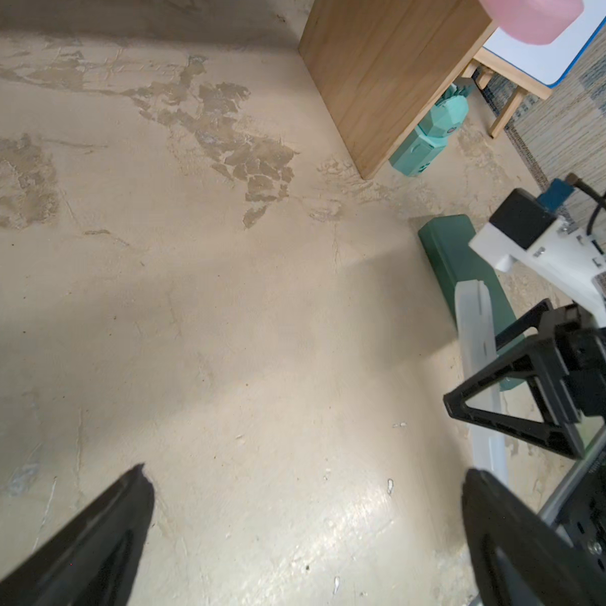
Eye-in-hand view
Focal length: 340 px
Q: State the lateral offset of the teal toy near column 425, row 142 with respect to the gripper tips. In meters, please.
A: 0.138 to the right
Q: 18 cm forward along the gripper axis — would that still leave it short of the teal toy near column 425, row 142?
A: Yep.
